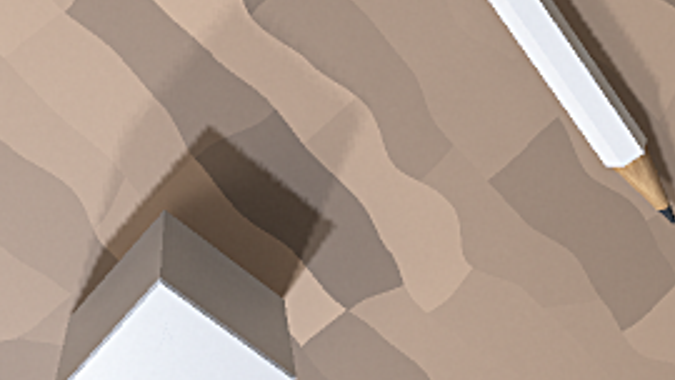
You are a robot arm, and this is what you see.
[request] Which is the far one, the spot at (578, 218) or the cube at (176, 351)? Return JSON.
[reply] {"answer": "spot at (578, 218)"}
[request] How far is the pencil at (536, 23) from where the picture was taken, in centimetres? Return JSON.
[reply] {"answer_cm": 21.3}
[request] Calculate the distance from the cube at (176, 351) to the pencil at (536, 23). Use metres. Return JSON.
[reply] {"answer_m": 0.091}
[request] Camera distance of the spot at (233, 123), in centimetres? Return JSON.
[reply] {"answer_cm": 22.2}
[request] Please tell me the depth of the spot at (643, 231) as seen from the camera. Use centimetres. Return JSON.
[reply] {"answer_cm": 24.1}
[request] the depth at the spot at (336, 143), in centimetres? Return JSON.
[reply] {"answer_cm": 22.6}
